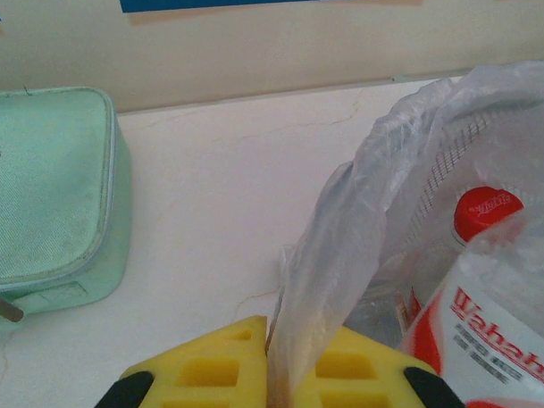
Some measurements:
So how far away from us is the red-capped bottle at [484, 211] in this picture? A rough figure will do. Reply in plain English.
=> About 169 millimetres from the camera.
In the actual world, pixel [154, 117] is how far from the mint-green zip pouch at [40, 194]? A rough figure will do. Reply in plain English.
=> Approximately 213 millimetres.
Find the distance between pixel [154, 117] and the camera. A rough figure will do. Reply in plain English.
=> 489 millimetres or so.
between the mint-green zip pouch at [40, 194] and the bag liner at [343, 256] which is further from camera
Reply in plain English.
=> The mint-green zip pouch.
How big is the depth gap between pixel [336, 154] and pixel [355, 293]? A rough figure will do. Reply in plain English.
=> 412 millimetres more distance.
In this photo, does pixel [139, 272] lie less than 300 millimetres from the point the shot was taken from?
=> No.
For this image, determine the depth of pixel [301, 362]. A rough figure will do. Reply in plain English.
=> I'd estimate 66 millimetres.
